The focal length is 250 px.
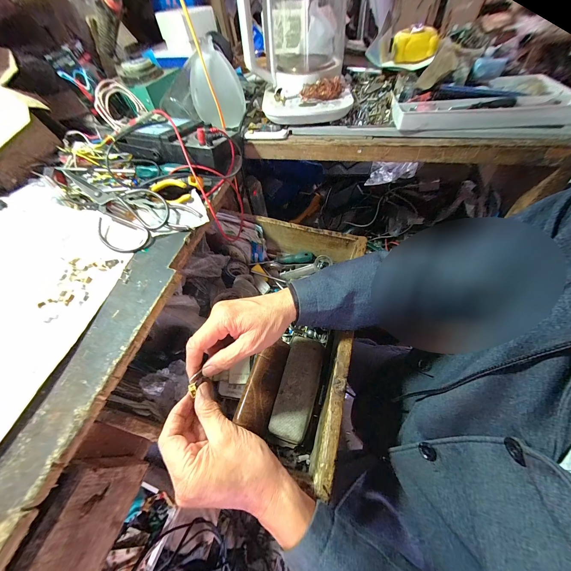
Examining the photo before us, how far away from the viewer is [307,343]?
1.392ft

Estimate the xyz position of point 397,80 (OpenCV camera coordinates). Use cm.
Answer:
(21.2, -39.1, 47.2)

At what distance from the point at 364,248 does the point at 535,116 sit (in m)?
0.319

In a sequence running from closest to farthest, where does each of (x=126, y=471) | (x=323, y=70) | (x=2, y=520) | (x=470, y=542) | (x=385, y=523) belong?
(x=2, y=520)
(x=470, y=542)
(x=126, y=471)
(x=385, y=523)
(x=323, y=70)

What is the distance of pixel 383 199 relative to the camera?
2.518ft

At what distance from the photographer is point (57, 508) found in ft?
0.856

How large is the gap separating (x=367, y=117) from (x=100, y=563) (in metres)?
0.771

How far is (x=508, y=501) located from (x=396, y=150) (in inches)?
18.62

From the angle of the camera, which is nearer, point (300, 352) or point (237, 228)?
point (300, 352)

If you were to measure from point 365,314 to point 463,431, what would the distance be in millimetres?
166

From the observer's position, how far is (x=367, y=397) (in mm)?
593

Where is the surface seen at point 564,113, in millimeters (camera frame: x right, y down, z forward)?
(423, -260, 376)

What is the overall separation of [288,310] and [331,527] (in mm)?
212

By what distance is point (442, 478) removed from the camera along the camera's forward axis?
302mm

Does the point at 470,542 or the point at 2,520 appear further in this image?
the point at 470,542

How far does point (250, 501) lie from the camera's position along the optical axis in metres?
0.227

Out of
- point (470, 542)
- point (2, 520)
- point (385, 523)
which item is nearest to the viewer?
point (2, 520)

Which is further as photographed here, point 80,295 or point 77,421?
point 80,295

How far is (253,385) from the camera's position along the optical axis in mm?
385

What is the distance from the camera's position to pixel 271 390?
0.393 m

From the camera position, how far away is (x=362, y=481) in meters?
0.412

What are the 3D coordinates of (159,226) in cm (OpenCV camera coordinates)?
(-18.4, -8.7, 36.3)

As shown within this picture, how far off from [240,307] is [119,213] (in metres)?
0.256
